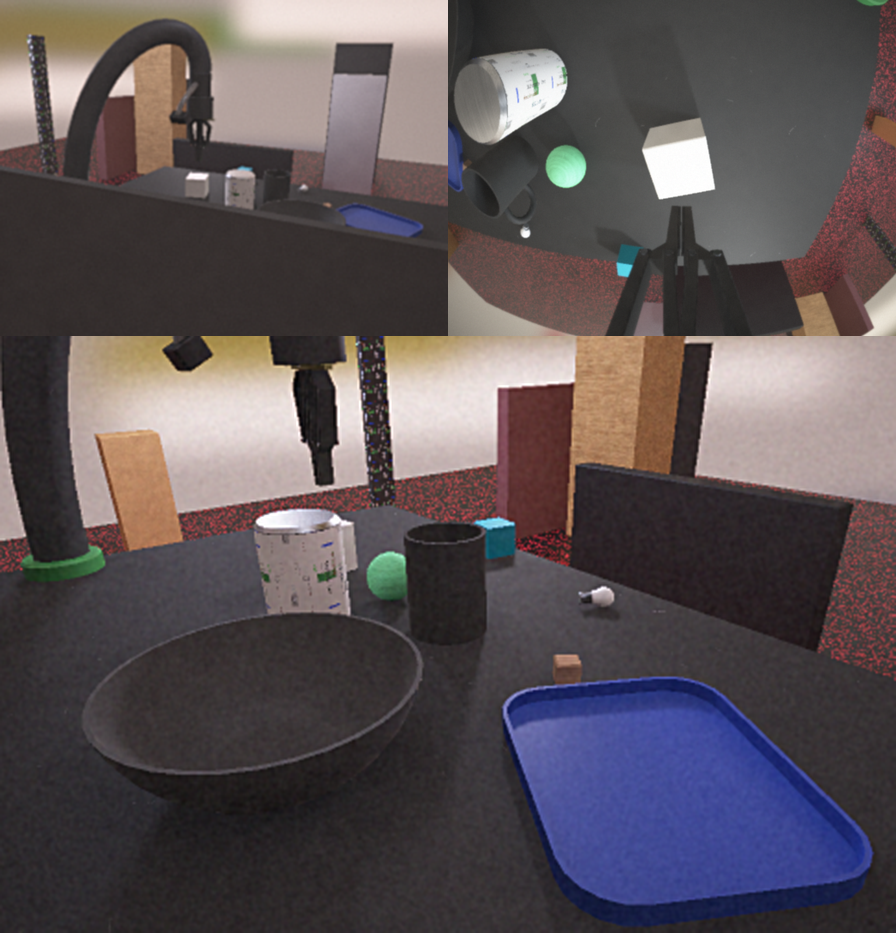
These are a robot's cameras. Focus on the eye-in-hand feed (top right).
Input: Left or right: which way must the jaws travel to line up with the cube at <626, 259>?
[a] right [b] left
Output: [b]
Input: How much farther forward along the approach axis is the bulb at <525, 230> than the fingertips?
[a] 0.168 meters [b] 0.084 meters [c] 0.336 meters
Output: [b]
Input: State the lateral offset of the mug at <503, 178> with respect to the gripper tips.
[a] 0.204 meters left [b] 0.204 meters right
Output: [a]
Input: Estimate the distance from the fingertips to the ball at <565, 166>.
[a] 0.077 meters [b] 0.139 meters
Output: [b]
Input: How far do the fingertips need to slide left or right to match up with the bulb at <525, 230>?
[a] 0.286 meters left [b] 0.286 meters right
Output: [a]
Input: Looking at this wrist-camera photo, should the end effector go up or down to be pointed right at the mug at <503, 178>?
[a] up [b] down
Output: [a]
